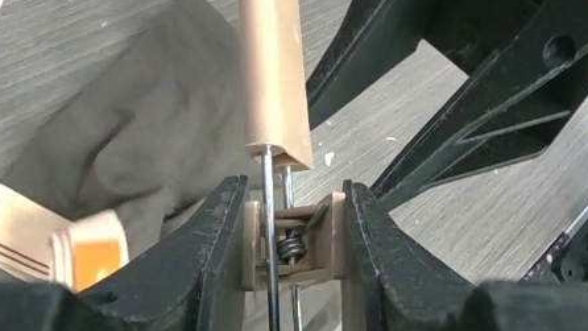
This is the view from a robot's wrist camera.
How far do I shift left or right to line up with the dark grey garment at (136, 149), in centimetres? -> Left: 9.9 centimetres
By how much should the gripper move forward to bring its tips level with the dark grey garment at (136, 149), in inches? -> About 5.4 inches
